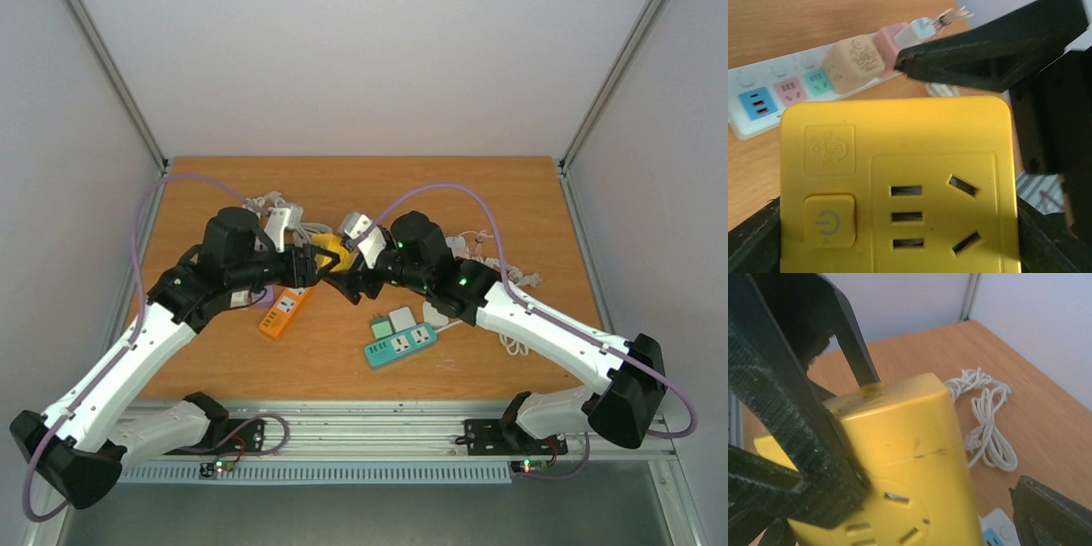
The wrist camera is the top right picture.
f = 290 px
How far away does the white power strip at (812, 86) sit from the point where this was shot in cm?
38.5 cm.
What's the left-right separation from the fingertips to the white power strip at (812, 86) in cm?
Left by 11.9 cm.
